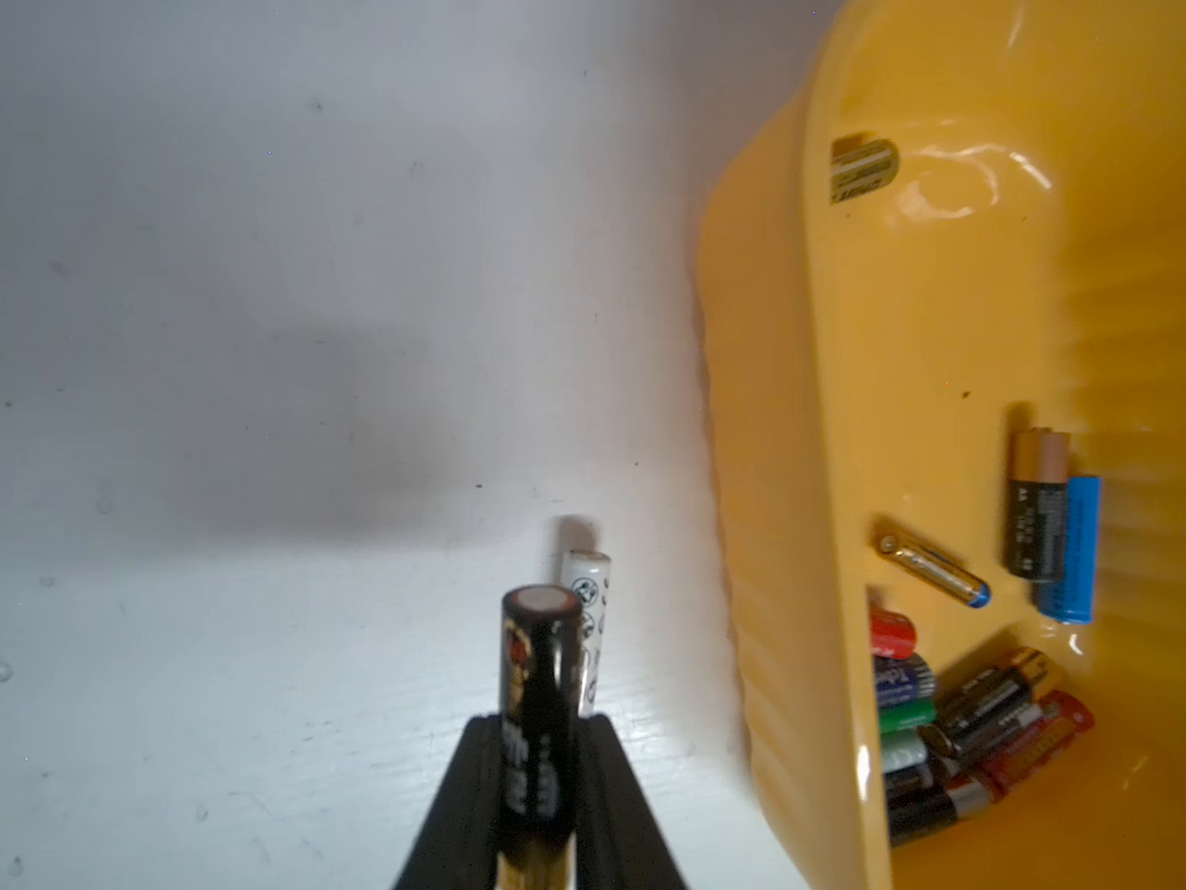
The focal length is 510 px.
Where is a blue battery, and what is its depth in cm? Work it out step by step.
Location: (1073, 551)
Opposite edges: (1063, 622), (1073, 476)
Size in the image = √((1073 - 1063)² + (622 - 476)²) = 146 px
Real size ≈ 4.8 cm
Depth = focal length × real size / size in the image = 510 × 4.8 / 146 = 16.8 cm
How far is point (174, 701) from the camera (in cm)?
13.5
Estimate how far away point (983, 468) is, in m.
0.18
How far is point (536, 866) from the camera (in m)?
0.08
